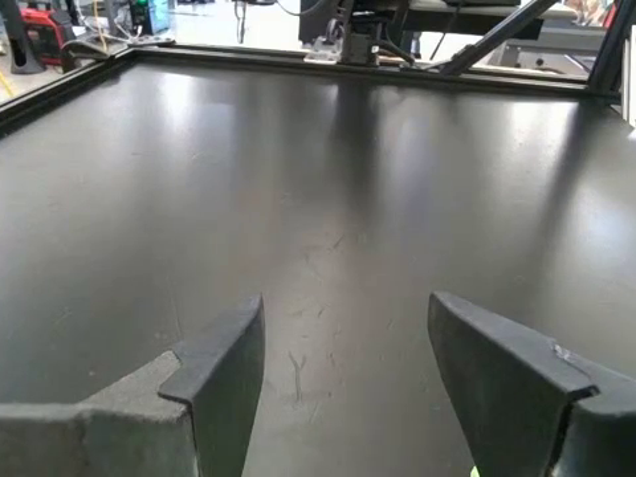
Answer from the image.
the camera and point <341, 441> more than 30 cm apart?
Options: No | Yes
No
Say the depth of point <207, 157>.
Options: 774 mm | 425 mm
425 mm
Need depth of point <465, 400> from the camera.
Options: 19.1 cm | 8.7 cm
8.7 cm
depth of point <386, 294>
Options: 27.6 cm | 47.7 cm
27.6 cm
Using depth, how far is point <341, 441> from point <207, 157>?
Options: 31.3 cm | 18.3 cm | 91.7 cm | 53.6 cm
31.3 cm
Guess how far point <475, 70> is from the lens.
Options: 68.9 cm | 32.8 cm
68.9 cm
